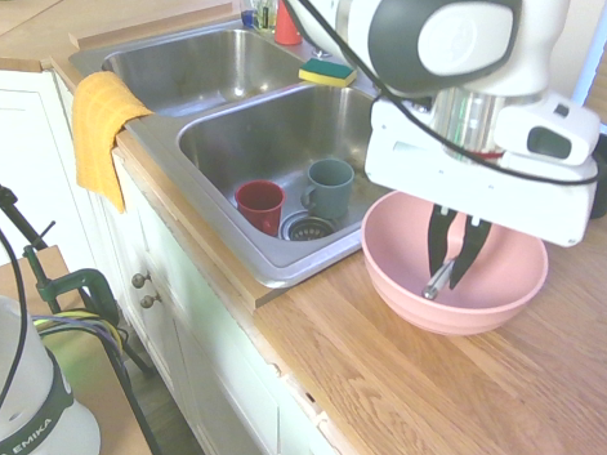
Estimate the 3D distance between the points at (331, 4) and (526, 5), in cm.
13.2
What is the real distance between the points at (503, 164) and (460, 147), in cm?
3.6
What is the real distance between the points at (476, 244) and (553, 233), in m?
0.072
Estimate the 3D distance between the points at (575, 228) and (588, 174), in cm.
4.6
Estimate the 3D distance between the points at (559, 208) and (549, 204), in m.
0.008
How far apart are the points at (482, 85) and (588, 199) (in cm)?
11.8
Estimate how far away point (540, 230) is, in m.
0.421
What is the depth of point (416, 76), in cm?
33.1
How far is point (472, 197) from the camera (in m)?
0.448
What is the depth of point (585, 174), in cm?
38.1
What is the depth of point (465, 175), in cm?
44.4
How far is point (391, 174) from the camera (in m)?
0.492
